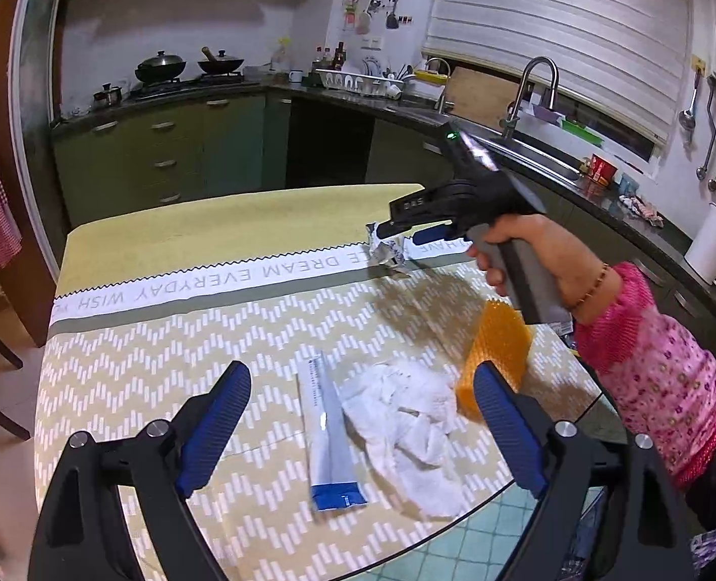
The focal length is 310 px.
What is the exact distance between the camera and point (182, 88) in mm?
1275

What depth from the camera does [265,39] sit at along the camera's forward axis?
167.6cm

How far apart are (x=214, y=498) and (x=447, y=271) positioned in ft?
1.23

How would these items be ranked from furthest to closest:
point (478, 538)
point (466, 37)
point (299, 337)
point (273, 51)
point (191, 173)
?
point (273, 51)
point (191, 173)
point (466, 37)
point (299, 337)
point (478, 538)

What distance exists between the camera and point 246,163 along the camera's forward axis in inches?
68.41

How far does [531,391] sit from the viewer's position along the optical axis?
10.84 inches

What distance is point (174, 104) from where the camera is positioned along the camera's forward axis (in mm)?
1197

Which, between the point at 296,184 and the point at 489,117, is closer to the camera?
the point at 489,117

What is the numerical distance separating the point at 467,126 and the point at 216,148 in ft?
4.46

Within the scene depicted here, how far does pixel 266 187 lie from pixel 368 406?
6.294 ft

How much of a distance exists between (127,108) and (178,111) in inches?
11.74

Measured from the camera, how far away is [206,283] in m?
0.33

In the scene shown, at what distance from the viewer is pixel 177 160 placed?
1.41 meters

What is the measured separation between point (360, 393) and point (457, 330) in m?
0.14

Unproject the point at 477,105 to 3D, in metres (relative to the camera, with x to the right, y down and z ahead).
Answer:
(0.567, -0.878, 1.206)

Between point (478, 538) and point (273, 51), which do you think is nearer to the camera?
point (478, 538)

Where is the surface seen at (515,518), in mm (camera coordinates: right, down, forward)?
(126, 185, 175)

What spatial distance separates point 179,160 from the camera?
1420mm

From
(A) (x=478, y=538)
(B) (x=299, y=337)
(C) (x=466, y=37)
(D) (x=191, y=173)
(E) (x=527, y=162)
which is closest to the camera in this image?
(A) (x=478, y=538)

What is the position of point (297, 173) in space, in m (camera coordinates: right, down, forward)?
(-0.338, -0.649, 1.618)

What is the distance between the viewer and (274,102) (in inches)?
59.11

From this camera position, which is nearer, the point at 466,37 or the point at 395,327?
the point at 395,327

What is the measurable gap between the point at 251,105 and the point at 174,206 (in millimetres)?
1502
